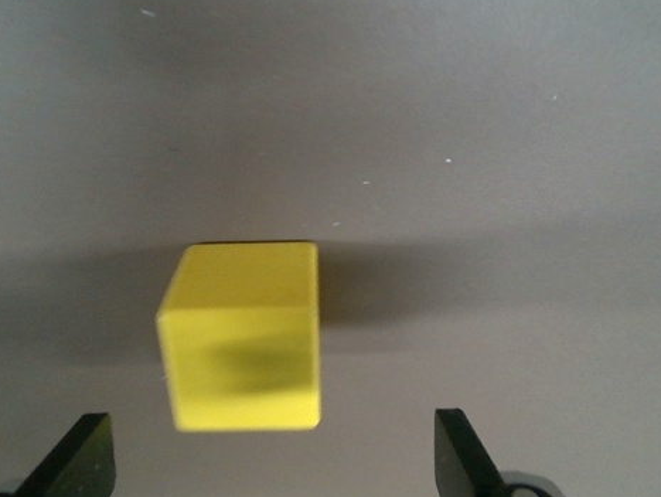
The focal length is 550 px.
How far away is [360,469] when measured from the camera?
0.277m

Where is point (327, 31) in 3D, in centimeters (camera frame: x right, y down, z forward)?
(-0.1, -7.4, 18.4)

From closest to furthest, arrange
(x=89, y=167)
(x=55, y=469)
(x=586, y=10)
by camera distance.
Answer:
(x=55, y=469) → (x=586, y=10) → (x=89, y=167)

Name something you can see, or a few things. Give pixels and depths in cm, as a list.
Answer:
- yellow block (244, 337): 18.3 cm

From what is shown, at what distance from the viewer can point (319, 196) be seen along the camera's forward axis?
21.1cm

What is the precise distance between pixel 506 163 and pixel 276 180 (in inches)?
3.41

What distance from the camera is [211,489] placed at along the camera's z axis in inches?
11.14

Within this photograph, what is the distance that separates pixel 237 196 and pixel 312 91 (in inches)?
1.96

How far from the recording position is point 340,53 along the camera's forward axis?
0.187 m

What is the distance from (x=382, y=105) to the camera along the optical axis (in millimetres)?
196

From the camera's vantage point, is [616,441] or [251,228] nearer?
[251,228]

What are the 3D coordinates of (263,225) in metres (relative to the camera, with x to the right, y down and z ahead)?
(-0.027, -0.009, 0.217)

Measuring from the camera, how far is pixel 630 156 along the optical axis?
206 mm

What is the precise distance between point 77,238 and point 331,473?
0.548 feet

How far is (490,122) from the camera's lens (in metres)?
0.199

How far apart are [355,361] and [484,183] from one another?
0.097m

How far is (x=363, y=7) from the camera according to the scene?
0.181 metres

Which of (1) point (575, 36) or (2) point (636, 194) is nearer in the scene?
(1) point (575, 36)
